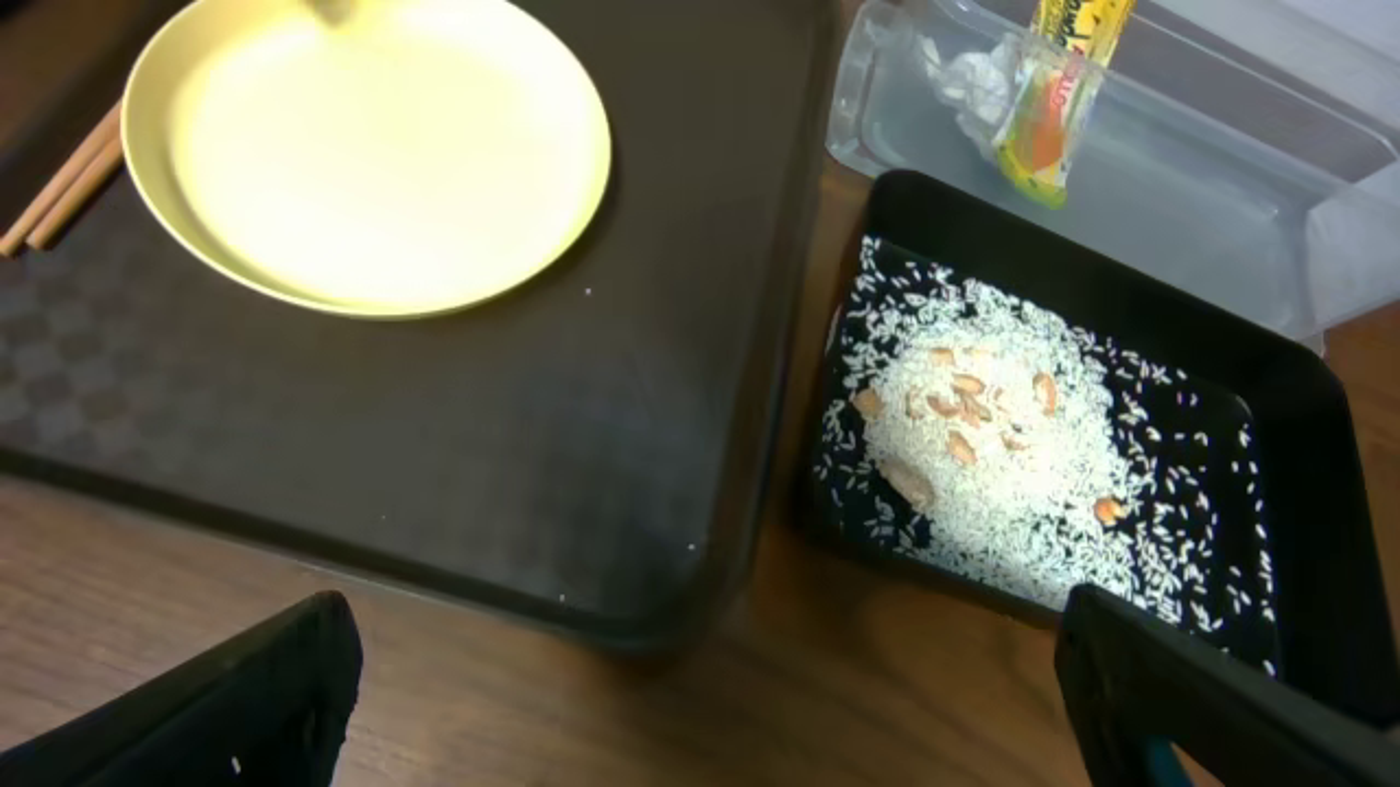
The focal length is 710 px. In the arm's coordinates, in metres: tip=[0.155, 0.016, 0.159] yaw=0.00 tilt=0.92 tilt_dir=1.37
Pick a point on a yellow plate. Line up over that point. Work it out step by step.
Yellow plate: at (366, 141)
Going straight down, the gripper lands at: (564, 705)
Gap right in the picture ~ -0.107 m
Gap up in the picture ~ 0.224 m
Picture right, in the arm's axes = (cos(yaw), sin(yaw)) = (cos(0.00), sin(0.00)) = (1.000, 0.000)
Picture up, in the arm's axes = (-sin(yaw), cos(yaw)) = (0.000, 1.000)
Move = gap right * picture right + gap up * picture up = -0.107 * (1.000, 0.000) + 0.224 * (0.000, 1.000) = (-0.107, 0.224) m
New position = tip + move = (0.155, 0.016) + (-0.107, 0.224) = (0.048, 0.240) m
Distance to move = sqrt((-0.107)**2 + 0.224**2) = 0.248 m
Already lined up (within 0.02 m)? 0.248 >= 0.02, so no
